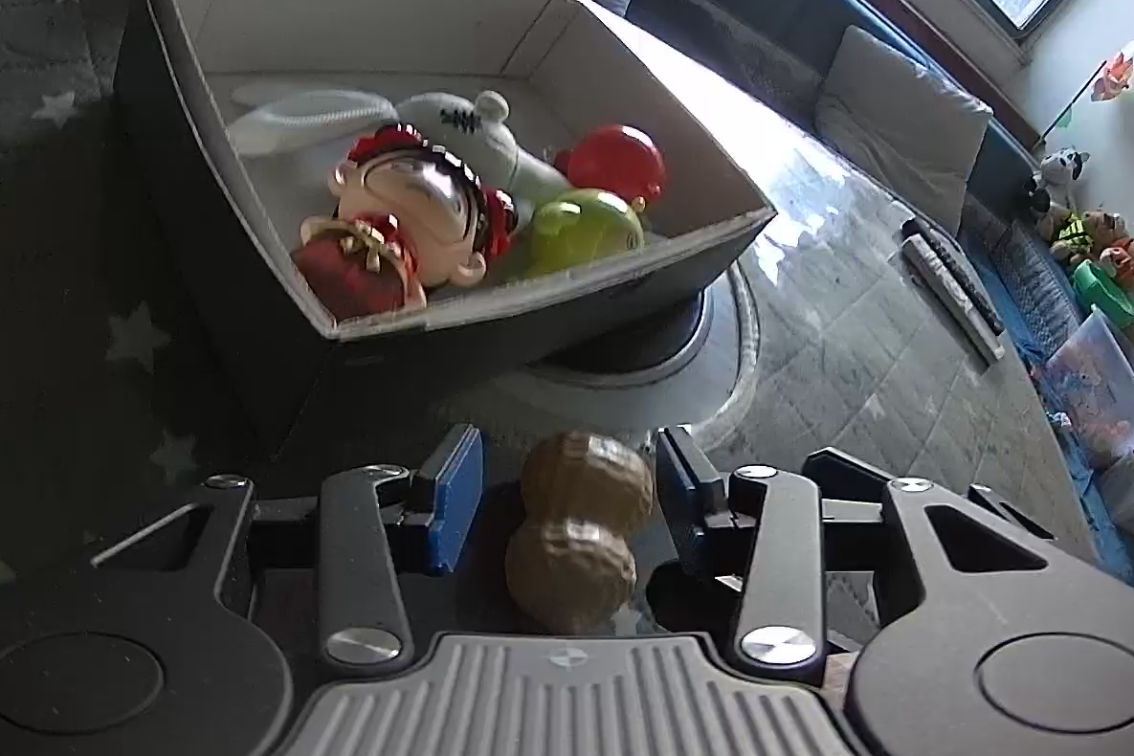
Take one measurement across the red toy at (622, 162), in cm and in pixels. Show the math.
Actual size ≈ 4.8 cm
Edge pixels: (572, 147), (666, 176)
Apparent size = √((666 − 572)² + (176 − 147)²) = 98 px
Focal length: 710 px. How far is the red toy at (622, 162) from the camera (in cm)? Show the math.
Depth = focal length × actual size / apparent size = 710 × 4.8 / 98 = 34.8 cm
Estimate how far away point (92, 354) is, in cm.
19.2
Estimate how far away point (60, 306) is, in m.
0.194
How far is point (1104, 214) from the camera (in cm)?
198.8
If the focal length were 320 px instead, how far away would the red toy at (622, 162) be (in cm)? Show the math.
Depth = focal length × actual size / apparent size = 320 × 4.8 / 98 = 15.7 cm
